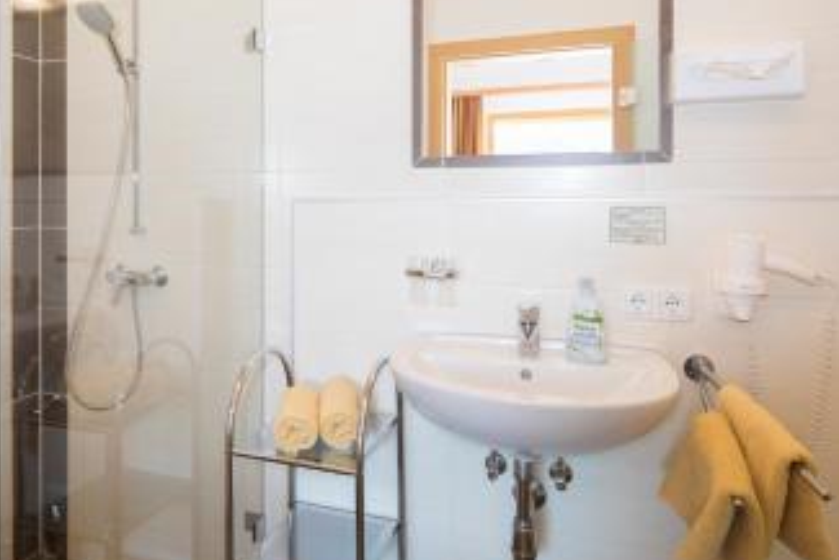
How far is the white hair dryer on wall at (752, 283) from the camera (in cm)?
125.3
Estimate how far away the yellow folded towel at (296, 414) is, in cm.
140.0
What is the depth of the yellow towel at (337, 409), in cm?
139.5
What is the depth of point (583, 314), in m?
1.33
